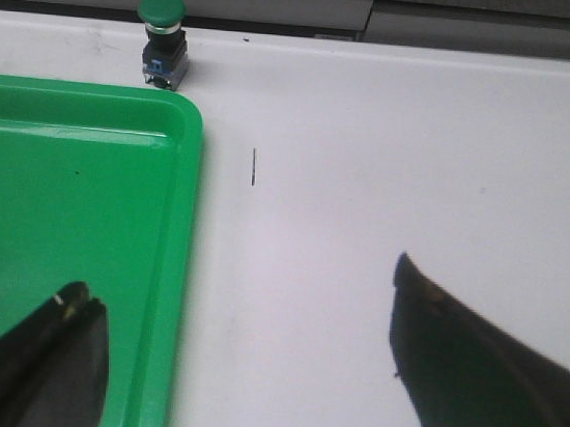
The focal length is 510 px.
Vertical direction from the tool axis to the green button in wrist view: up
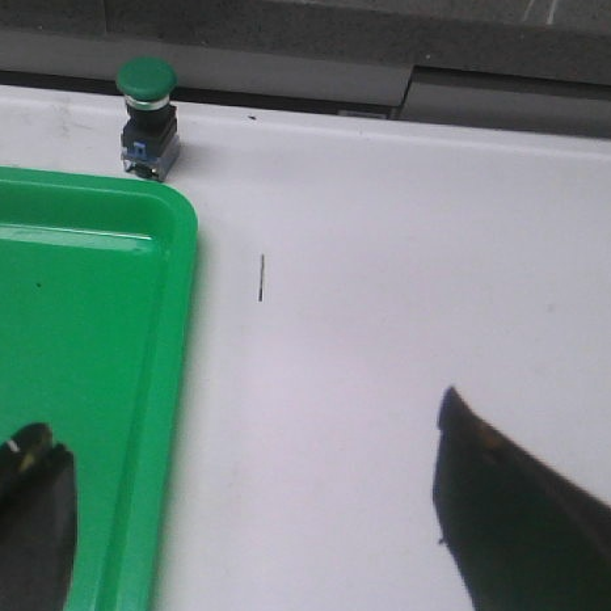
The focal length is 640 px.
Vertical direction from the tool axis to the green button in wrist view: up
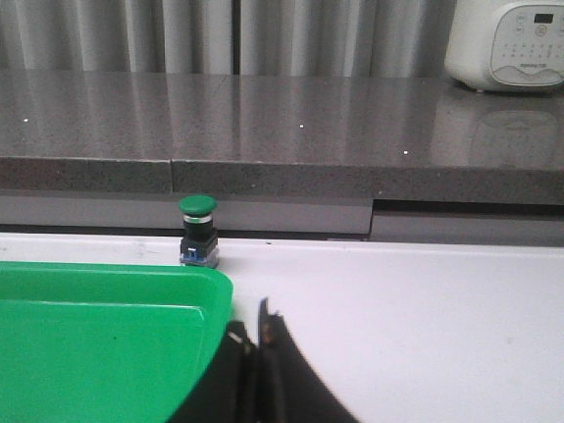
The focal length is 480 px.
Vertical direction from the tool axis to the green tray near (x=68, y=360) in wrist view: down
